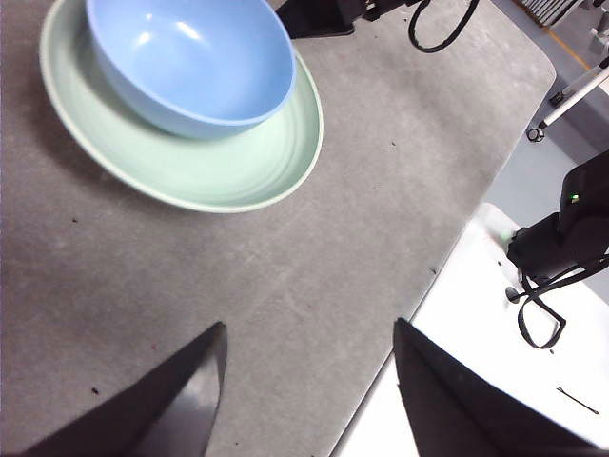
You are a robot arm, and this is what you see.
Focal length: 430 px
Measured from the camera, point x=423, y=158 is 52.4 cm away.
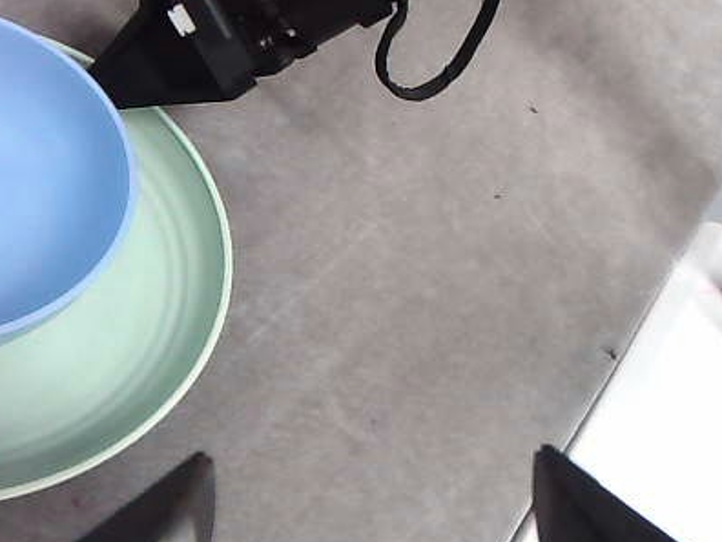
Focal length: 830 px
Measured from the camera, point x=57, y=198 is 31.5 cm away.
